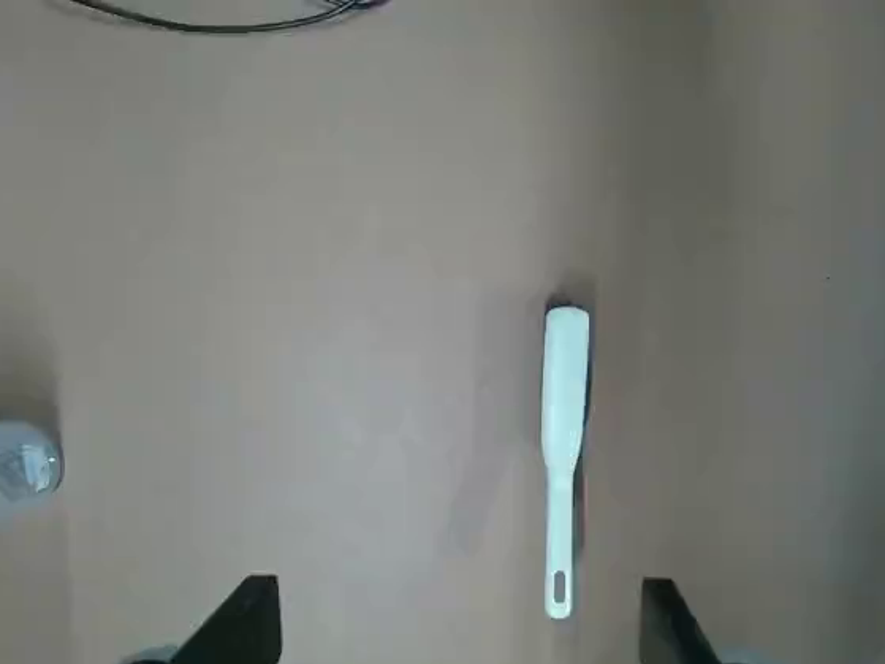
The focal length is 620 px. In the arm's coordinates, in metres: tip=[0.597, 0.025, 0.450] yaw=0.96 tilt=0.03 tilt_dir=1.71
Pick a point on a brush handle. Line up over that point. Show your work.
Brush handle: pixel (559, 484)
Going straight down, the gripper lands at: (487, 390)
Gap right in the picture ≈ 0.064 m
Gap up in the picture ≈ -0.078 m
Picture right, in the arm's axes = (cos(yaw), sin(yaw)) = (cos(0.96), sin(0.96)) = (0.574, 0.819)
Picture up, in the arm's axes = (-sin(yaw), cos(yaw)) = (-0.819, 0.574)
Move = gap right × picture right + gap up × picture up = 0.064 × (0.574, 0.819) + (-0.078) × (-0.819, 0.574) = (0.101, 0.008) m
Target = tip + move = (0.597, 0.025) + (0.101, 0.008) = (0.698, 0.033) m
Length of the move = √(0.101² + 0.008²) = 0.101 m
Lined up before moving (within 0.02 m)? 0.101 ≥ 0.02, so no
